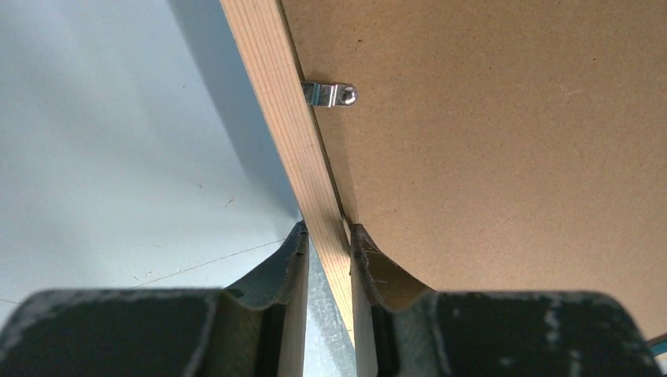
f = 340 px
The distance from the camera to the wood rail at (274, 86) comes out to 112 mm.
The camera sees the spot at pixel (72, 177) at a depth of 124 mm.
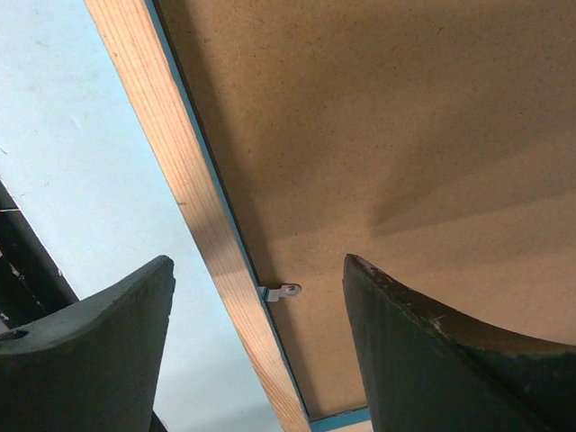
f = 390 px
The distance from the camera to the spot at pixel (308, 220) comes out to 155 mm.
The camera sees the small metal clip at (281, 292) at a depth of 174 mm.
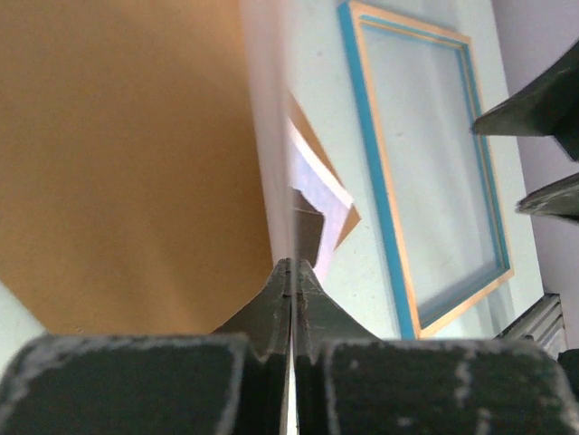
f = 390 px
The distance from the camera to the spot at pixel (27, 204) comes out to 257 mm.
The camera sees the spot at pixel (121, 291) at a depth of 287 mm.
